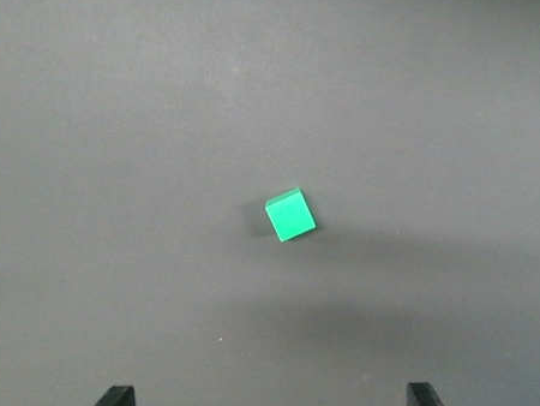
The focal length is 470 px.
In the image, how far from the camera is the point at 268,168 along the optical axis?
1.464 ft

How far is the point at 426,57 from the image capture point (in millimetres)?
427

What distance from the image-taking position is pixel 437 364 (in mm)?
473

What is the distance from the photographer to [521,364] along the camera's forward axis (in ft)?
1.54

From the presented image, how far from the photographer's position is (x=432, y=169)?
0.44 m

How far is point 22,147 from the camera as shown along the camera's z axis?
448mm

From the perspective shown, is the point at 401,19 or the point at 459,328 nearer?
the point at 401,19

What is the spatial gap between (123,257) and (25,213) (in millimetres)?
99

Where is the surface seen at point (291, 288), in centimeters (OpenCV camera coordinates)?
(2.1, 8.7, 46.4)

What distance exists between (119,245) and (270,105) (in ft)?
0.65

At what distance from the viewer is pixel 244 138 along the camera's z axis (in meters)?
0.44

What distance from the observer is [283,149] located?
443 mm

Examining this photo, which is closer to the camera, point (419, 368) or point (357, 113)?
point (357, 113)

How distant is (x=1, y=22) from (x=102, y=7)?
0.09 m

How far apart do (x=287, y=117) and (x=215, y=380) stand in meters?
0.28

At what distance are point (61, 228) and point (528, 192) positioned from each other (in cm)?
45.7

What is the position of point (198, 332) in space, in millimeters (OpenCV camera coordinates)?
(-73, 132, 473)

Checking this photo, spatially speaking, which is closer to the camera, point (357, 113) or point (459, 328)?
point (357, 113)

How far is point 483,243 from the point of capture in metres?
0.45

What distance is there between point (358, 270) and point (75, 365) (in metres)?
0.31

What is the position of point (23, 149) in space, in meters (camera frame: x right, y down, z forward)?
(-0.227, -0.048, 0.449)
